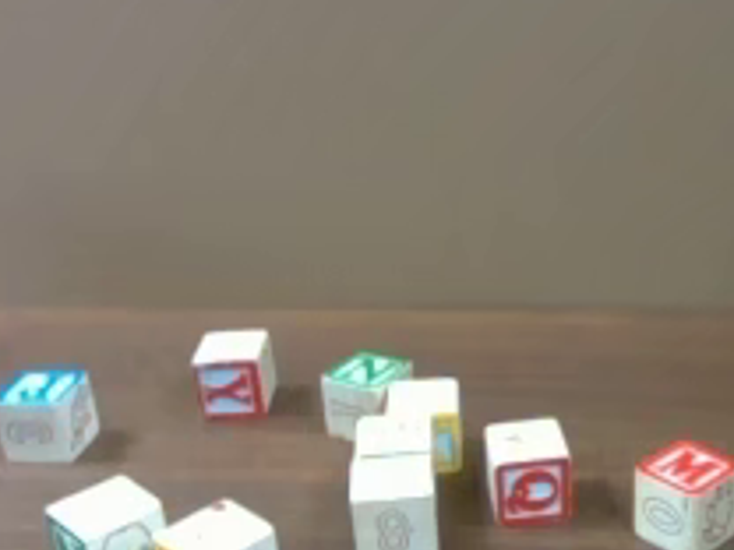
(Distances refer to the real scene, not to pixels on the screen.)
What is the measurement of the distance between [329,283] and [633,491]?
0.25 metres

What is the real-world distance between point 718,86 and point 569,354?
0.15m

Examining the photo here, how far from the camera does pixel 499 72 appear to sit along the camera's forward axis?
58.6cm

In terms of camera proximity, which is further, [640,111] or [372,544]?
[640,111]

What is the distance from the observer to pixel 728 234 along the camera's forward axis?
591 mm

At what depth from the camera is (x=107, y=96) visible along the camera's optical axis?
64.1 cm

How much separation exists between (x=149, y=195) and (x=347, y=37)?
0.14 meters

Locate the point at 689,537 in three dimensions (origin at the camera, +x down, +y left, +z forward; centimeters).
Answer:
(9.6, -11.7, 40.0)

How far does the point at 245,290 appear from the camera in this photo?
67.0cm

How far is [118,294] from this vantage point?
0.69 meters

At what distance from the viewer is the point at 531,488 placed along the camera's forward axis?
0.43 m

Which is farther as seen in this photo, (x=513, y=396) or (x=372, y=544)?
(x=513, y=396)

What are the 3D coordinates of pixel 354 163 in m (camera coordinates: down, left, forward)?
(-0.058, 0.003, 0.625)

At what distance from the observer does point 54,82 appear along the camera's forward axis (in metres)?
0.65

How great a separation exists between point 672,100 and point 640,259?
8.9 cm

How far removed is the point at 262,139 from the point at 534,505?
278 millimetres

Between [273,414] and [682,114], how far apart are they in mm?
251

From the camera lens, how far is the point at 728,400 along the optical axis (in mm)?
512

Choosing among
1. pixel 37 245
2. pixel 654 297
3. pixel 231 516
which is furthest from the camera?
pixel 37 245

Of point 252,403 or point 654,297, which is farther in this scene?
point 654,297

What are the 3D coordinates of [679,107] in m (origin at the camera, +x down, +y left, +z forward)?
(-0.086, -0.159, 0.570)

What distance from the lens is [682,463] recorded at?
409 mm

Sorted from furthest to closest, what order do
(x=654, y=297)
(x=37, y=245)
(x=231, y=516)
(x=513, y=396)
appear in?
1. (x=37, y=245)
2. (x=654, y=297)
3. (x=513, y=396)
4. (x=231, y=516)
